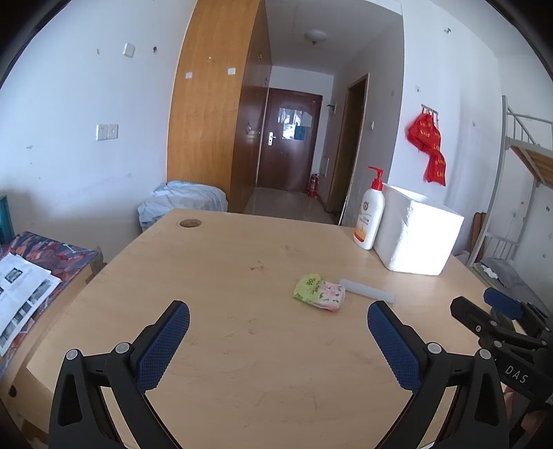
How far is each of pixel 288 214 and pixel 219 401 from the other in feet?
9.122

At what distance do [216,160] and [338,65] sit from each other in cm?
291.4

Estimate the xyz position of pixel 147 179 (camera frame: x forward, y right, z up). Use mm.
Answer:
(1289, -948, 446)

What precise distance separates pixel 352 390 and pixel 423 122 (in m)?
1.849

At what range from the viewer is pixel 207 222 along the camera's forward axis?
520mm

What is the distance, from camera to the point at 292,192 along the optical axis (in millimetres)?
4058

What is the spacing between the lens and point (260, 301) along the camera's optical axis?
0.295 metres

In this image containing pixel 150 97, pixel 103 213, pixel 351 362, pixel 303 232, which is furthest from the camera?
pixel 150 97

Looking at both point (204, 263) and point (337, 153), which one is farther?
point (337, 153)

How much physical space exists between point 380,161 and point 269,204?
1.875 metres

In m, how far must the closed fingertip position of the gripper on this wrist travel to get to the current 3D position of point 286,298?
0.186

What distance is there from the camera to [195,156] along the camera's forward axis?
1.525 m

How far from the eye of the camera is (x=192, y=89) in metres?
1.270

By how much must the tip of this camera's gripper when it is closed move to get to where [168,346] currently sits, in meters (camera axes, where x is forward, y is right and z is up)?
(-0.055, -0.048, -0.012)

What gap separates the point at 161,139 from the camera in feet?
4.392

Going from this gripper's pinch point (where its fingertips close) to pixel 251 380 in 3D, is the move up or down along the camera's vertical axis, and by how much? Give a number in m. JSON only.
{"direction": "down", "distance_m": 0.108}

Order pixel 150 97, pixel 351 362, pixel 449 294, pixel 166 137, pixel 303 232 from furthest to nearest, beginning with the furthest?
pixel 166 137 > pixel 150 97 > pixel 303 232 > pixel 449 294 > pixel 351 362

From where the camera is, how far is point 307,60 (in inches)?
103.15

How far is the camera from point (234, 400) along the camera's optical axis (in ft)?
0.519

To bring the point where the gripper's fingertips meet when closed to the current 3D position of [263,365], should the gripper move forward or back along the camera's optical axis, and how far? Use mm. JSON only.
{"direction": "forward", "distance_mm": 70}

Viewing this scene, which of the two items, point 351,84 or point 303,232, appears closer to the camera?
point 303,232

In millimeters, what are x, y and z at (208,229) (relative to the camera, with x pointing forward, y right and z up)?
(485, -165, 25)

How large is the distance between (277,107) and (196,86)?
2.566m

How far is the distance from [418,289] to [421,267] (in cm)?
6.7

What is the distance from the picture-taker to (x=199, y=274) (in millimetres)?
331

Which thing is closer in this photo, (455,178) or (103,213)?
(103,213)

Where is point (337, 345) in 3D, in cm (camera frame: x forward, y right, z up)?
(23.5, 7.4, -13.1)
